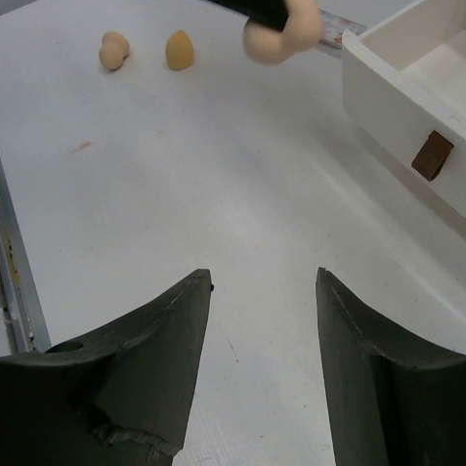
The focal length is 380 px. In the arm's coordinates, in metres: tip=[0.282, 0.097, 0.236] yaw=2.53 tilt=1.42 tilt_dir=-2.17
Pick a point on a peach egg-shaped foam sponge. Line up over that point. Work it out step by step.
Peach egg-shaped foam sponge: pixel (269, 46)
Where the gripper would land: (292, 380)
Offset right in the image ≈ 0.000 m
Offset up in the image ≈ 0.169 m
Image right, in the arm's axes = (cos(yaw), sin(yaw)) = (cos(2.53), sin(2.53)) = (-0.819, 0.574)
Image up, in the arm's axes = (-sin(yaw), cos(yaw)) = (-0.574, -0.819)
Move = offset right × image right + offset up × image up = 0.000 × (-0.819, 0.574) + 0.169 × (-0.574, -0.819) = (-0.097, -0.138) m
Target = tip + move = (0.282, 0.097) + (-0.097, -0.138) = (0.185, -0.041) m
Length of the move = √((-0.097)² + (-0.138)²) = 0.169 m
Lined up already (within 0.02 m)? 0.169 ≥ 0.02, so no
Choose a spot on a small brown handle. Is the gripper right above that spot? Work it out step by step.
Small brown handle: pixel (433, 153)
Where the gripper would land: (292, 380)
Offset right in the image ≈ 0.117 m
Offset up in the image ≈ 0.140 m
Image right, in the arm's axes = (cos(yaw), sin(yaw)) = (cos(2.53), sin(2.53)) = (-0.819, 0.574)
Image up, in the arm's axes = (-sin(yaw), cos(yaw)) = (-0.574, -0.819)
Move = offset right × image right + offset up × image up = 0.117 × (-0.819, 0.574) + 0.140 × (-0.574, -0.819) = (-0.176, -0.048) m
Target = tip + move = (0.282, 0.097) + (-0.176, -0.048) = (0.106, 0.049) m
Length of the move = √((-0.176)² + (-0.048)²) = 0.182 m
Lined up (within 0.02 m)? 0.182 ≥ 0.02, so no
